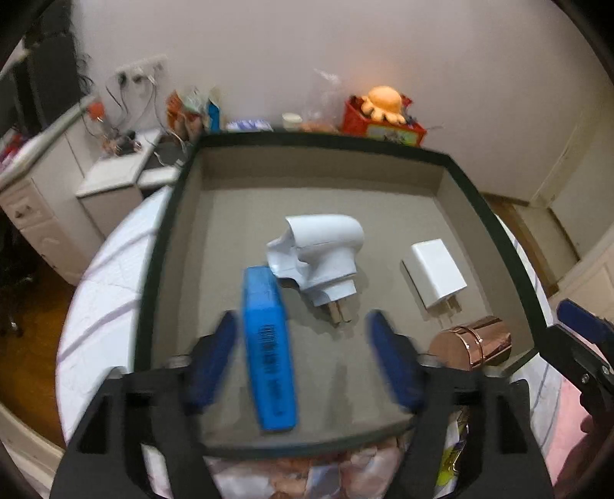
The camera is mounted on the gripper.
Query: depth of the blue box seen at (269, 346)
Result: about 12.4 cm
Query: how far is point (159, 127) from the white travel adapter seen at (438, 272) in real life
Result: about 115.7 cm
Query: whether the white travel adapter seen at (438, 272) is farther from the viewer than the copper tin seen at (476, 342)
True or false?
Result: true
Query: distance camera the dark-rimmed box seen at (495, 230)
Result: about 16.8 cm
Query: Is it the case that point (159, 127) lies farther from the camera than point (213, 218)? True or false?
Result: true
